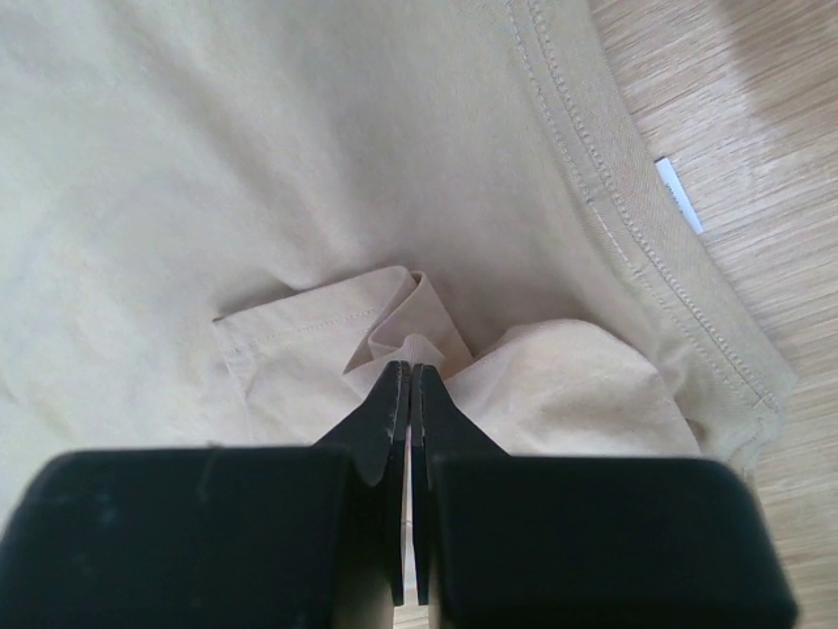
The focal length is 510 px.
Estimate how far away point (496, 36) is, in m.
0.162
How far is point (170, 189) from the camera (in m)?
0.204
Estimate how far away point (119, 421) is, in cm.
26.6
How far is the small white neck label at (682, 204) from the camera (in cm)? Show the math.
Real size: about 3.0 cm
Edges: (660, 160), (697, 234)
Size in the image = sqrt((697 - 660)^2 + (234 - 160)^2) = 83 px
Depth = focal length * real size / size in the image = 510 * 3.0 / 83 = 18.4 cm
